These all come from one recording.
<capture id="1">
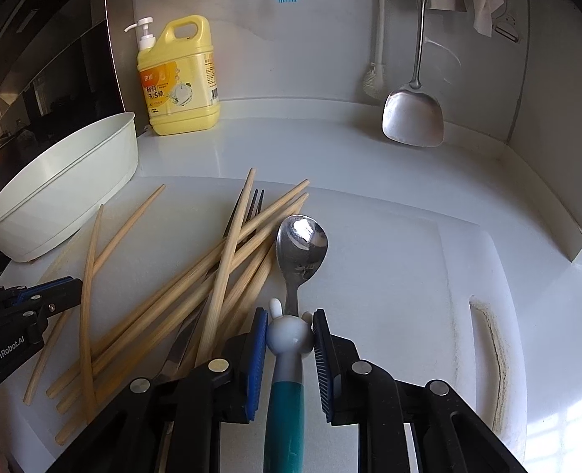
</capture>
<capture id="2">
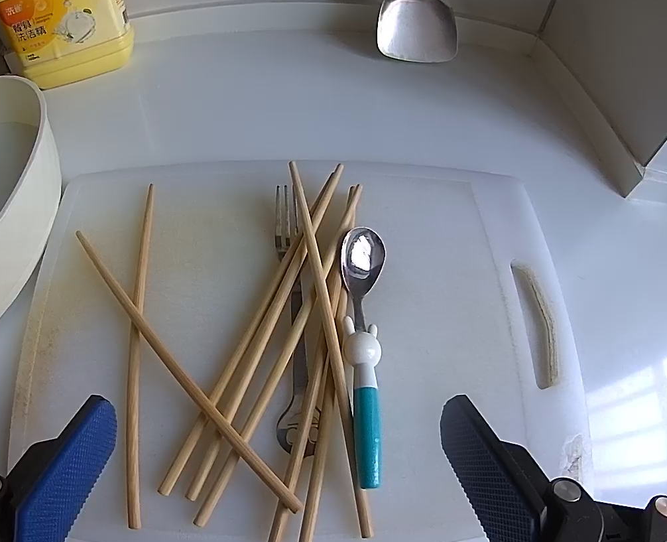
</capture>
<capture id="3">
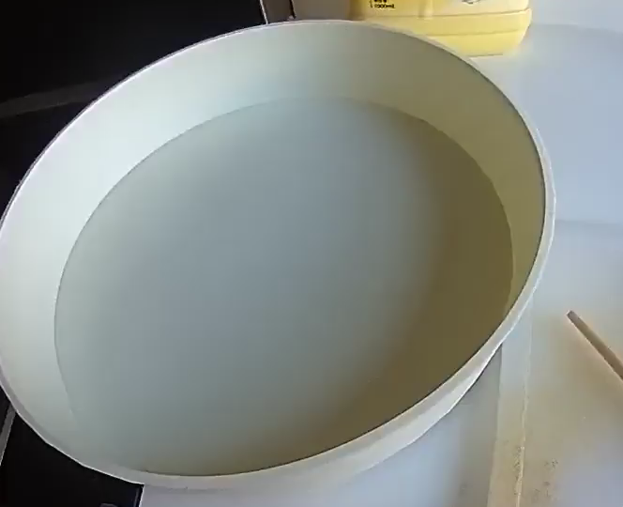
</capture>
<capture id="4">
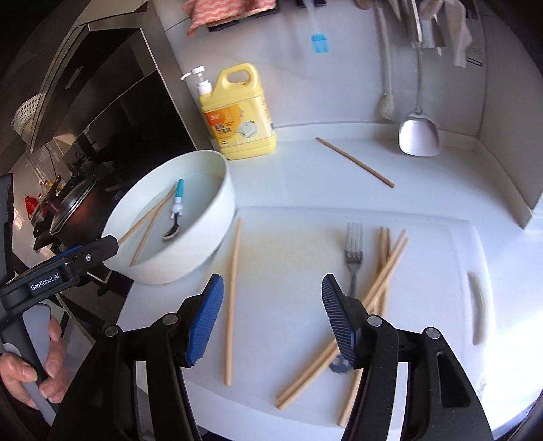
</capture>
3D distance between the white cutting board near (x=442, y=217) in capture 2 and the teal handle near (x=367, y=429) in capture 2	171 mm.
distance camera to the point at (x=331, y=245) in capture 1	171 mm.
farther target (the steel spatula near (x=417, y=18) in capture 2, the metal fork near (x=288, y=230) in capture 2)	The steel spatula.
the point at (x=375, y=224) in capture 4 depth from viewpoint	259 mm.
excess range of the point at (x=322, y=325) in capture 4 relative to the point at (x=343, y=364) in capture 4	33 mm.
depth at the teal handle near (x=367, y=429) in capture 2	200 mm.
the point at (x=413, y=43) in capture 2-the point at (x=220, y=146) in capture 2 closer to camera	The point at (x=220, y=146) in capture 2.
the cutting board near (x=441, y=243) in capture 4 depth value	211 mm.
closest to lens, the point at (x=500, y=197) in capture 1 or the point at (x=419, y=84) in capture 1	The point at (x=500, y=197) in capture 1.
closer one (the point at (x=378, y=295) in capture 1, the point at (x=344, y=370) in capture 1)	The point at (x=344, y=370) in capture 1.
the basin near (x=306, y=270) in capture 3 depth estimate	300 mm.
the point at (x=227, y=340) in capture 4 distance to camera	209 mm.
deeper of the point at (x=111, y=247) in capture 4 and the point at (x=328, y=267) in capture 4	The point at (x=328, y=267) in capture 4.
